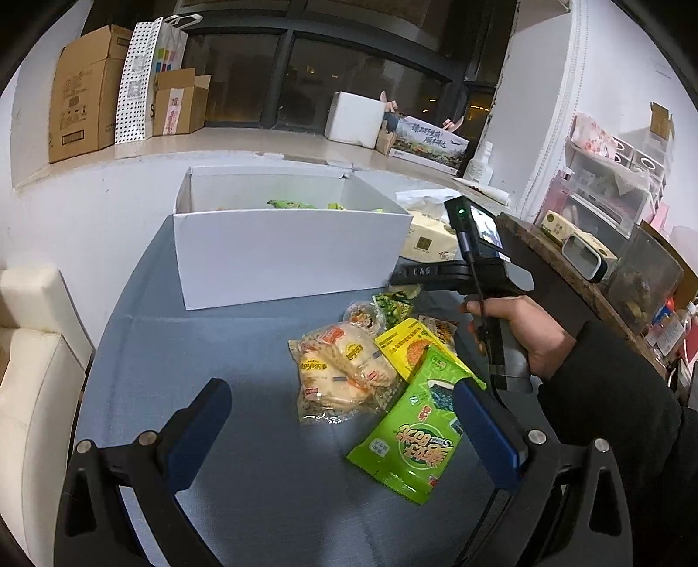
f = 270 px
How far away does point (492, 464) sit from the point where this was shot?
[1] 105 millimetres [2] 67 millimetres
2

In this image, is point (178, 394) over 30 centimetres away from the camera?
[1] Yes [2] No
2

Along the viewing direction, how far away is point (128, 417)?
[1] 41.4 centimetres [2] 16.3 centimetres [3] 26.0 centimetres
2

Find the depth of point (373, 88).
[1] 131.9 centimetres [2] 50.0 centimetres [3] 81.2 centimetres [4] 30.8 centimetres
3

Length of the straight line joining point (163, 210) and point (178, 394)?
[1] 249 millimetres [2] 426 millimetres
2

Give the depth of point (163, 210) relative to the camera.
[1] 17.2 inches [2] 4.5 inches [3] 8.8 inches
1

